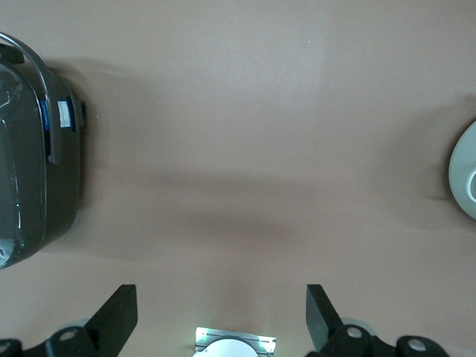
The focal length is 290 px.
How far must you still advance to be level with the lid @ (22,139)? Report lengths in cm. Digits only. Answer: 26.7
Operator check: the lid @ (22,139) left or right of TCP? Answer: left
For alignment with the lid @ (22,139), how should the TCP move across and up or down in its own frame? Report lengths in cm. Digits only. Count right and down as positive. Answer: -31.2, -10.2
